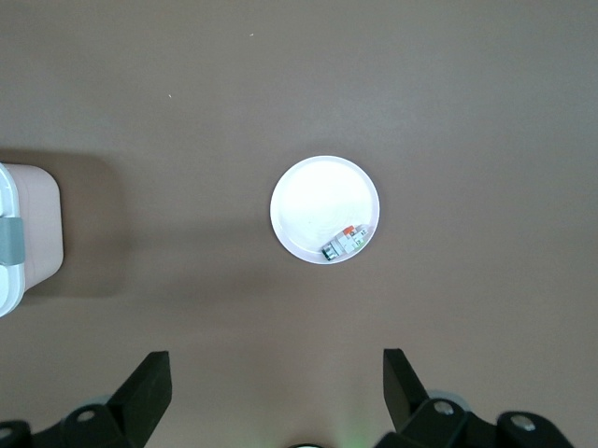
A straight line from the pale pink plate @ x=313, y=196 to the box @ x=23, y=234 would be 0.427m long.
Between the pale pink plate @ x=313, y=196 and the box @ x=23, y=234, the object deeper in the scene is the pale pink plate.
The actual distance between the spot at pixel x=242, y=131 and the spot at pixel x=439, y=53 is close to 0.349m.
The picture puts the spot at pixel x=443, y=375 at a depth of 0.677m.
